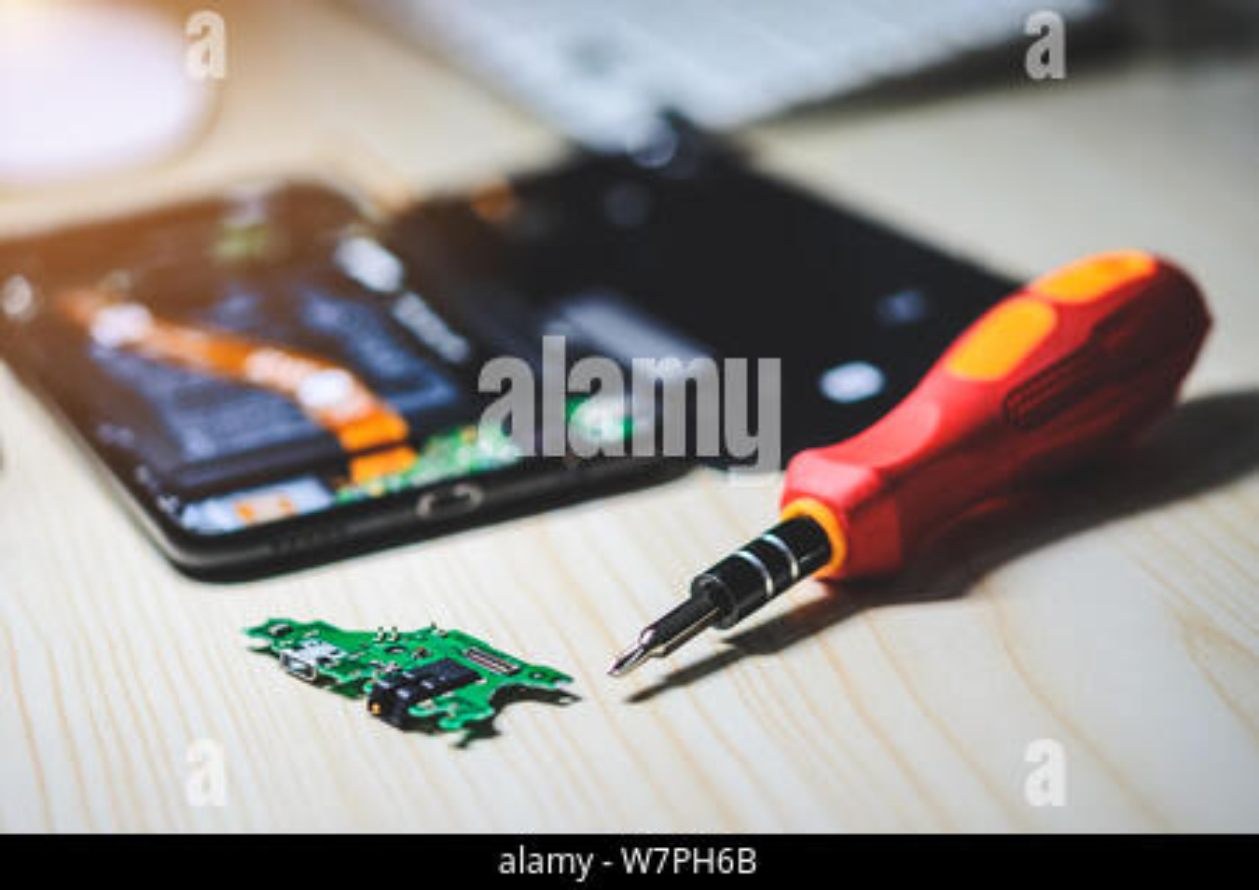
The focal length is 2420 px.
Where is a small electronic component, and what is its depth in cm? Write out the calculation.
Position in the image: (404, 670)
Edge pixels: (247, 633), (569, 681)
Size in pixels = √((569 - 247)² + (681 - 633)²) = 326 px
Real size ≈ 3.9 cm
Depth = focal length · real size / size in pixels = 2420 · 3.9 / 326 = 29.0 cm
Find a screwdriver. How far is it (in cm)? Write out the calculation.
Position in the image: (969, 435)
Edge pixels: (611, 670), (1193, 284)
Size in pixels = √((1193 - 611)² + (670 - 284)²) = 698 px
Real size ≈ 9.0 cm
Depth = focal length · real size / size in pixels = 2420 · 9.0 / 698 = 31.2 cm
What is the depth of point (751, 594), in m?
0.293
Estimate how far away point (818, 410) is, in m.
0.341
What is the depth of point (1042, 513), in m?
0.321
